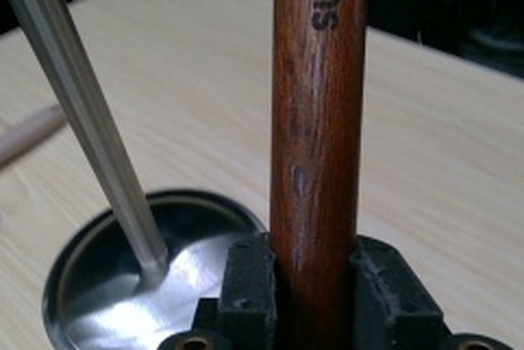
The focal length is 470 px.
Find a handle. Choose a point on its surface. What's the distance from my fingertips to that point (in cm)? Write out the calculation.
Where the fingertips would meet: at (299, 264), depth ≈ 11.2 cm
Handle: at (318, 29), depth ≈ 7.8 cm
Ahead = object depth − fingertip depth = 7.8 − 11.2 = -3.4 cm
Right of the fingertips ≈ 0.0 cm
Down from the fingertips ≈ -4.1 cm
Straight-line distance = √(ahead² + right² + down²) = √((-3.4)² + 0.0² + (-4.1)²) = 5.3 cm
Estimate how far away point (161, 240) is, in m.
0.283
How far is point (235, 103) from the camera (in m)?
0.405
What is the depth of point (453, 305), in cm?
27.0
